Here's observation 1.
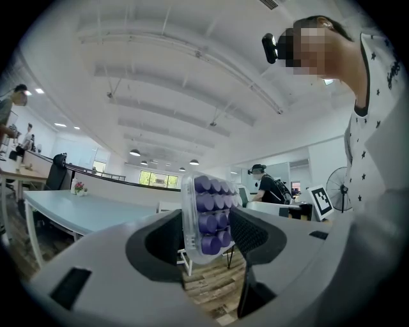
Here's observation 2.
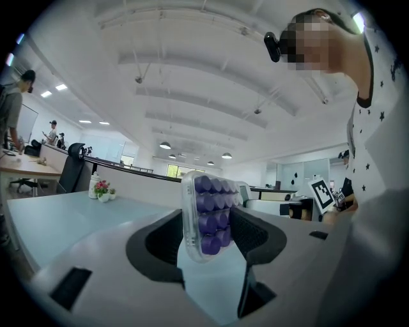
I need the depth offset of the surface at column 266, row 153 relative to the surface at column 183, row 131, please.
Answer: -1.47 m
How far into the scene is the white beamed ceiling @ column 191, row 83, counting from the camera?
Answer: 2.52 m
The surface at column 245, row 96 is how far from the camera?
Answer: 2.65 m
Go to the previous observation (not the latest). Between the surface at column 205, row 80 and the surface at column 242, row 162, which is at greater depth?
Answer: The surface at column 242, row 162
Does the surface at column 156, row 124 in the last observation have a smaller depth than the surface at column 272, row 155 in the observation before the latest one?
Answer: No
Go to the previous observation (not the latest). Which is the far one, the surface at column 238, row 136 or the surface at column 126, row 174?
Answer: The surface at column 126, row 174
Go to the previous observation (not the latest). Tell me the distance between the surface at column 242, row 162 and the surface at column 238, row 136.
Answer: 1.27 m
